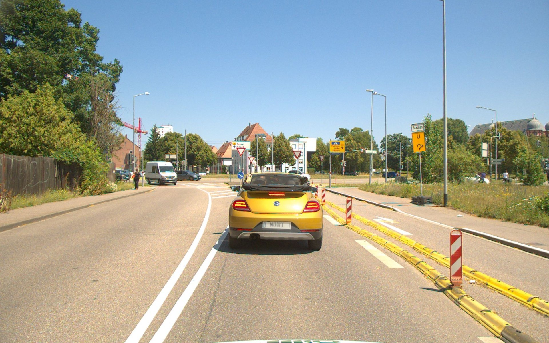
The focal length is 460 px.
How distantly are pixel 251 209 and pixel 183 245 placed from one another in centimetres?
204

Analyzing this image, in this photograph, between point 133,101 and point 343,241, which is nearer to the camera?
point 343,241

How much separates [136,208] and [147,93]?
37.7m

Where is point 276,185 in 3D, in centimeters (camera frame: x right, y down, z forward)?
(-6, 32, 950)

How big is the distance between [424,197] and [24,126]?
22.9 m

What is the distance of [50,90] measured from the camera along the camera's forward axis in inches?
1223

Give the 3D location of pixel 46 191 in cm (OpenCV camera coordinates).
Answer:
(-1117, 105, 2216)

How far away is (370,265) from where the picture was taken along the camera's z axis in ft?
24.6

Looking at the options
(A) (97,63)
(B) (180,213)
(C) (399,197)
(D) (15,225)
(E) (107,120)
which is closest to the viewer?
(D) (15,225)

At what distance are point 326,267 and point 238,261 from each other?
4.91 feet

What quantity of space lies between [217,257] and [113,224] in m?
6.74

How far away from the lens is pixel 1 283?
6.53m

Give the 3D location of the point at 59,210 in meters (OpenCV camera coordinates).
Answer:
(-8.28, 1.51, 17.42)

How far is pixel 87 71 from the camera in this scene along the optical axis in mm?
42116

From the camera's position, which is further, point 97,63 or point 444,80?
point 97,63

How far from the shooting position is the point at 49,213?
53.8 ft

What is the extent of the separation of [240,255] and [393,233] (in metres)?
4.54

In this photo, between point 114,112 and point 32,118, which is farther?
point 114,112

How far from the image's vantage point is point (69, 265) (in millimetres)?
7696

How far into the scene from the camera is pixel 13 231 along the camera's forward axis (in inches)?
497

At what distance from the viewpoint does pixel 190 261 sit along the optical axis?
7803 millimetres

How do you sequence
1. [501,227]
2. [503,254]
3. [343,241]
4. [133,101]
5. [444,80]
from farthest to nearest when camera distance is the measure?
[133,101], [444,80], [501,227], [343,241], [503,254]

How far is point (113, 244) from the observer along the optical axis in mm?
9768
